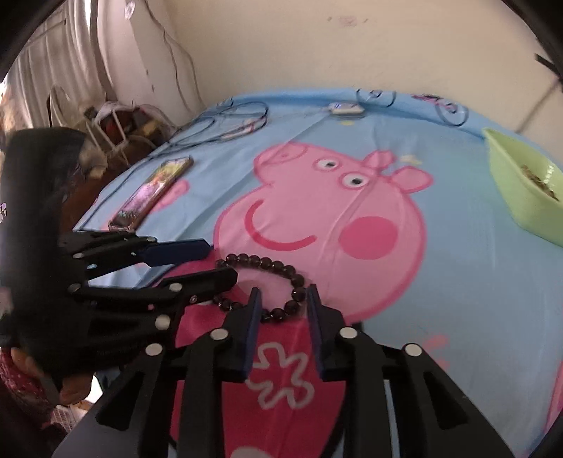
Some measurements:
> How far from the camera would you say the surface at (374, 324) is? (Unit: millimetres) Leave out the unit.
110
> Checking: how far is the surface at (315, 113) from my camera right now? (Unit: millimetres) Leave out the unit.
364
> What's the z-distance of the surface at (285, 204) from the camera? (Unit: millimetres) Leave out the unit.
196
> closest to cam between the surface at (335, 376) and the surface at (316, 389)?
surface at (335, 376)
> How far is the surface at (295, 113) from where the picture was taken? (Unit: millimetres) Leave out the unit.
386
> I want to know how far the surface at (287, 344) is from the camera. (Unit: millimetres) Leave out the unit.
115
